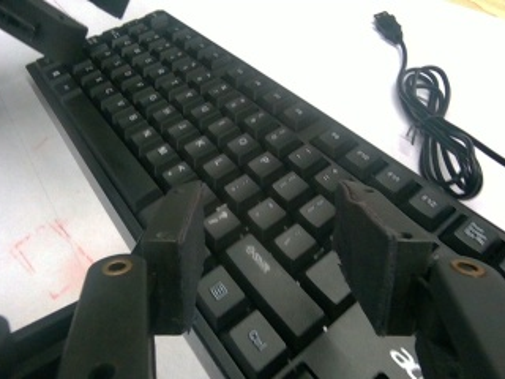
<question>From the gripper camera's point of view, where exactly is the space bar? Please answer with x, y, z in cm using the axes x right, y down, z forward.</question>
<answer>(-5.4, -0.2, 17.7)</answer>
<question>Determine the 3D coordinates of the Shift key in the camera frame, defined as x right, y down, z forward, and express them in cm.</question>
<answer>(1.9, 4.5, 13.1)</answer>
